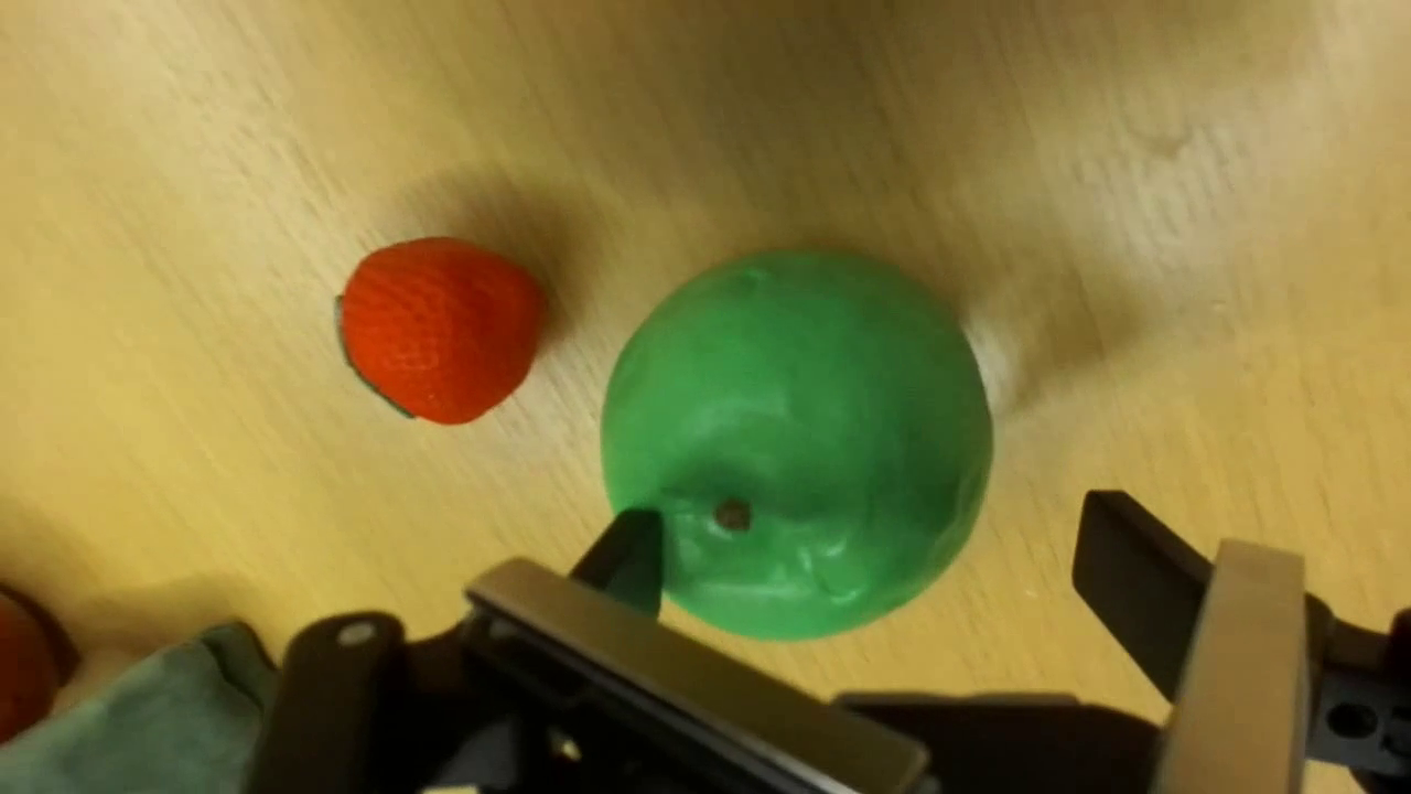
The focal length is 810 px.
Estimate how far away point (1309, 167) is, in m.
0.163
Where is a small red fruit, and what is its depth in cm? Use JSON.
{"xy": [443, 301], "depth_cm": 18.3}
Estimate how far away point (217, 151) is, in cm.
21.1
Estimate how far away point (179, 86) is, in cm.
20.6
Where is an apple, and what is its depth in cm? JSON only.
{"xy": [800, 428], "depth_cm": 13.8}
